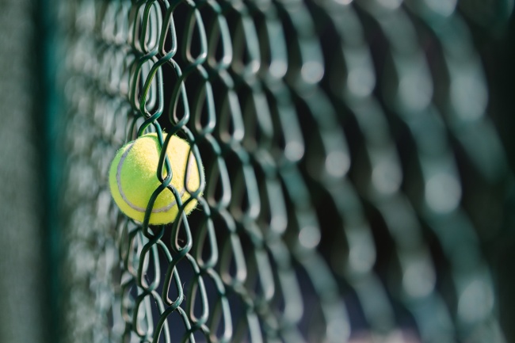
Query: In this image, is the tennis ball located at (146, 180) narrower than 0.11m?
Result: Yes
